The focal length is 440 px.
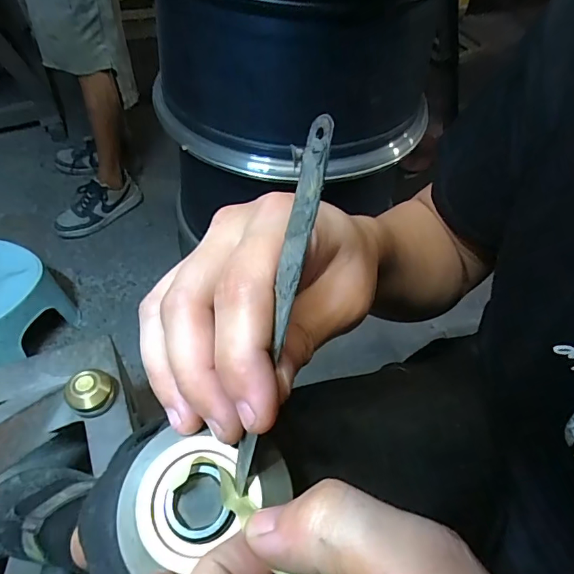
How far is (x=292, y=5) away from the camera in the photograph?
50.4cm

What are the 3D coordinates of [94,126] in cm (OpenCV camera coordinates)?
(-47.2, -39.5, 107.9)

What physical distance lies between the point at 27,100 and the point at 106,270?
2.070 ft

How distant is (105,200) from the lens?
3.868 ft

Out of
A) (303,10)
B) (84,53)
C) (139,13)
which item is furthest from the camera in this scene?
(139,13)

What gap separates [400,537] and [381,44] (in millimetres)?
630

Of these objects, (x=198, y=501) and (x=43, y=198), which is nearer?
(x=198, y=501)

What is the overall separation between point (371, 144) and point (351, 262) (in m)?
0.55

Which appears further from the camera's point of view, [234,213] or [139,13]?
[139,13]

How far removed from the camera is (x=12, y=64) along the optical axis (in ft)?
4.04

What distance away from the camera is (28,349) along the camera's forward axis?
38.07 inches

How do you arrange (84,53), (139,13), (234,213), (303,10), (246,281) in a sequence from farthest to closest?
(139,13)
(84,53)
(303,10)
(234,213)
(246,281)

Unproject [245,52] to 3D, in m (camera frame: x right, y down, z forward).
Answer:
(-0.055, -0.310, 0.583)

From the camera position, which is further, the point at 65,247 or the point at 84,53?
the point at 65,247

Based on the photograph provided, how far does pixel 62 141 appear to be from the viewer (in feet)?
4.45

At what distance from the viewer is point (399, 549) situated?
112 millimetres

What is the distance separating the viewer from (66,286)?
1.07 meters

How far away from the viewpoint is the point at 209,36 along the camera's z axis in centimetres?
56.7

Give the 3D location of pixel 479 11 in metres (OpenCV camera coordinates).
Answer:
(0.915, -1.306, 2.086)

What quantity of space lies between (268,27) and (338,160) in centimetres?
20.9

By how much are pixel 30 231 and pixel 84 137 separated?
391 millimetres

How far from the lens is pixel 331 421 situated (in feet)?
0.72

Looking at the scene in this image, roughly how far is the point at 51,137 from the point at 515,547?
1519 mm
